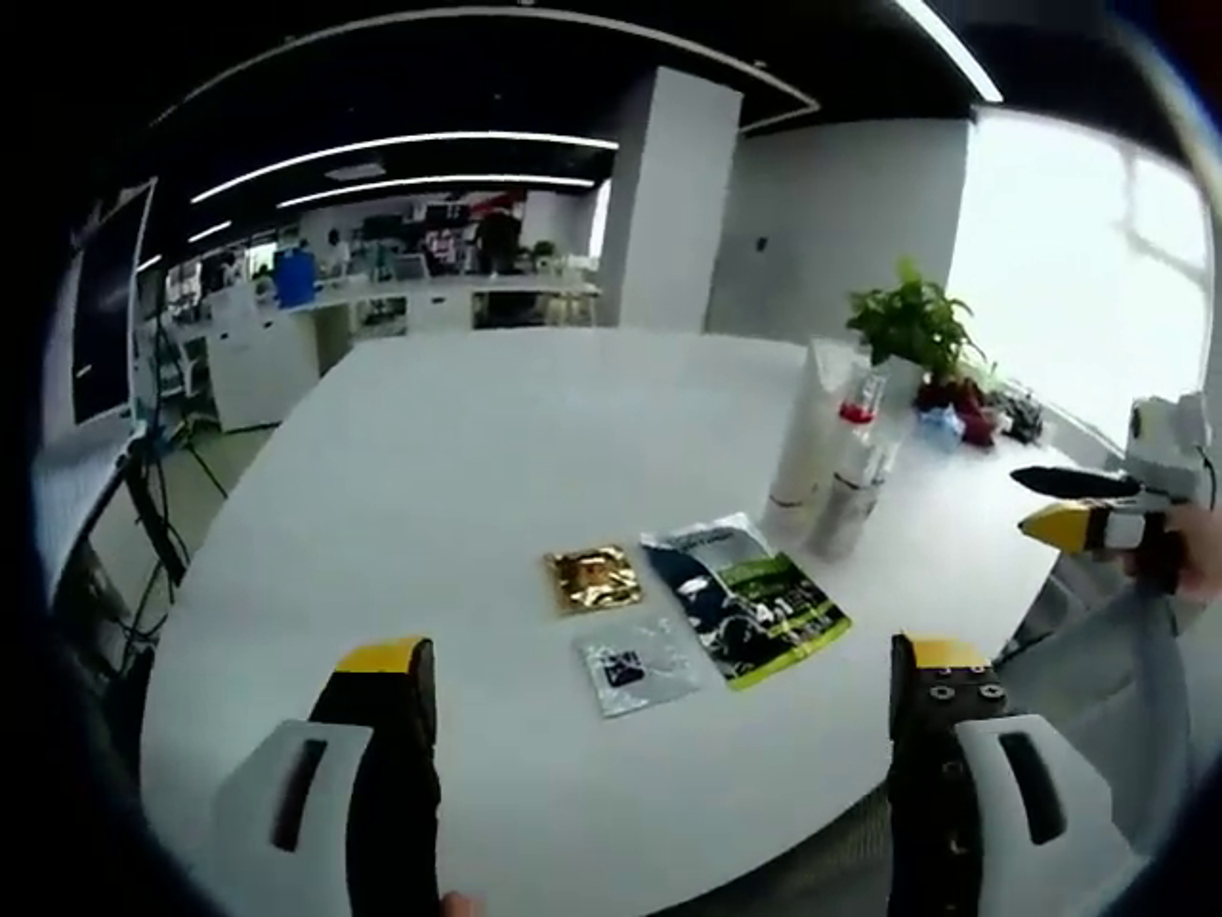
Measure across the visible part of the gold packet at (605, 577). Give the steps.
Actual size ≈ 6.3 cm
Endpoints: (556, 584), (636, 573)
Apparent size = √((636 - 556)² + (584 - 573)²) = 81 px
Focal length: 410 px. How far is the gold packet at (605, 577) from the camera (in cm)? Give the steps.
Distance = focal length × actual size / apparent size = 410 × 6.3 / 81 = 31.9 cm
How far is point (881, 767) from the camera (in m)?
0.171
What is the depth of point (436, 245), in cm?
362.2
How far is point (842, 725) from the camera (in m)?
0.202
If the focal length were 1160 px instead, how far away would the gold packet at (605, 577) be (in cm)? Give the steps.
Distance = focal length × actual size / apparent size = 1160 × 6.3 / 81 = 90.2 cm
